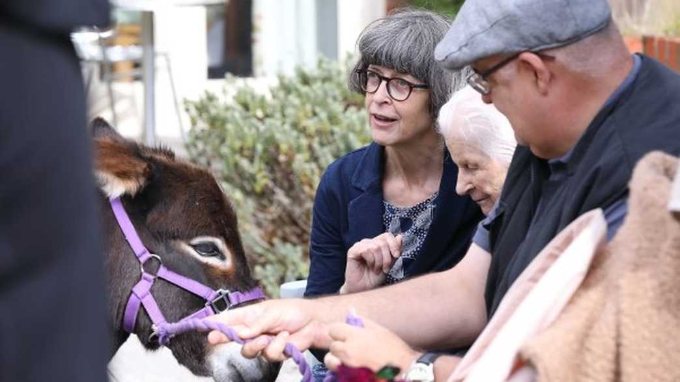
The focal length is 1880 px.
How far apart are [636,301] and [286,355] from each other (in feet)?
5.00

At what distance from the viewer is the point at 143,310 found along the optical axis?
612 centimetres

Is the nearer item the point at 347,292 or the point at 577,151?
the point at 577,151

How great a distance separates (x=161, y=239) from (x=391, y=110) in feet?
3.04

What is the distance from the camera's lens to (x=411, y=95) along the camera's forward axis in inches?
259

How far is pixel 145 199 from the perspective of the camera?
6247mm

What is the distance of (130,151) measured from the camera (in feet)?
20.5

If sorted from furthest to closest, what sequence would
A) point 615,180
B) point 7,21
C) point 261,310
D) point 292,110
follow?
point 292,110, point 261,310, point 615,180, point 7,21

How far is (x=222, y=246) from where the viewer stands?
635cm

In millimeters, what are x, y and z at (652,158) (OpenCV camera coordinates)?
(580, -60, 3488)

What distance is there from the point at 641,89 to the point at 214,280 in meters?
2.49

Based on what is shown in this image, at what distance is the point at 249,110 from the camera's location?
38.9ft

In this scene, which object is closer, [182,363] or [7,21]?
[7,21]

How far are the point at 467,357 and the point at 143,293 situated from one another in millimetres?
2507

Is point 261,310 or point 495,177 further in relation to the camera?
point 495,177

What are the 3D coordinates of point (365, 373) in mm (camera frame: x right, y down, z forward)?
(47, 345, 3552)

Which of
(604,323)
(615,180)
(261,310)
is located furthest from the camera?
(261,310)

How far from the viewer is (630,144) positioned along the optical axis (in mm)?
3980

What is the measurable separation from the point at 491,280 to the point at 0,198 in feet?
9.03

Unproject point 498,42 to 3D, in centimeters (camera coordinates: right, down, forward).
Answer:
(36, -33, 421)

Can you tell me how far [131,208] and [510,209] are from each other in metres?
1.90

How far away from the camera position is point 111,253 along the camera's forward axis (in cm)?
615

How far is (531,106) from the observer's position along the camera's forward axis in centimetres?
421
